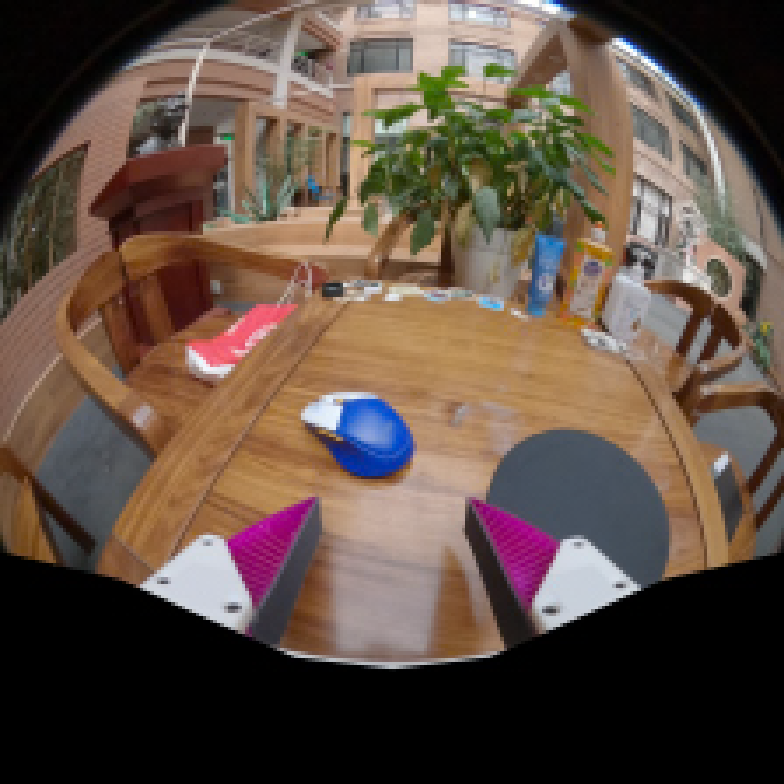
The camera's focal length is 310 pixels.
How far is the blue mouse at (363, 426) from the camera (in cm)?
25.6
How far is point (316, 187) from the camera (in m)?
5.305
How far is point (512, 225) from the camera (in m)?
0.813
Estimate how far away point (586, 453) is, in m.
0.267
